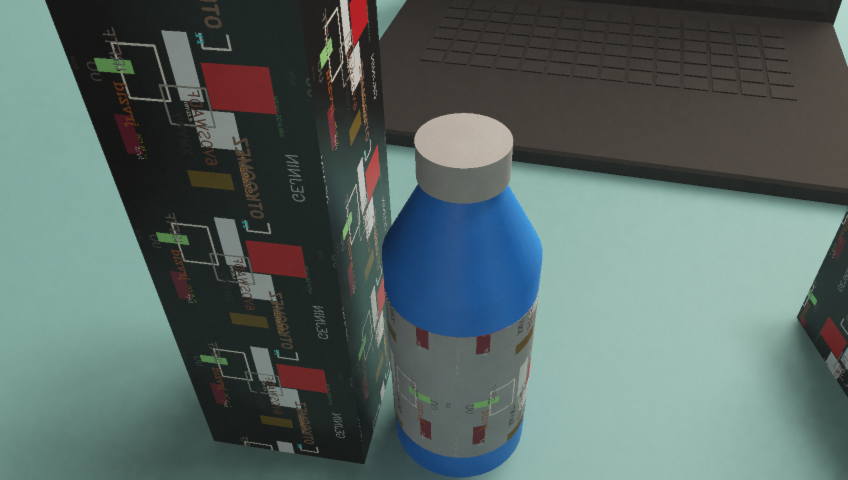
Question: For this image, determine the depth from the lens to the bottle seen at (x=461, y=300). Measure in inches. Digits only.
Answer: 8.9

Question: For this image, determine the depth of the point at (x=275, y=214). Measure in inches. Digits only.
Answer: 8.4

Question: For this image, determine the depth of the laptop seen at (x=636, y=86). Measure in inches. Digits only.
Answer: 19.8

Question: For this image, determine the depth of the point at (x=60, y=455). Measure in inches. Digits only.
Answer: 12.1

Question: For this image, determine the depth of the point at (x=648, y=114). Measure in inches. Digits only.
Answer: 18.8

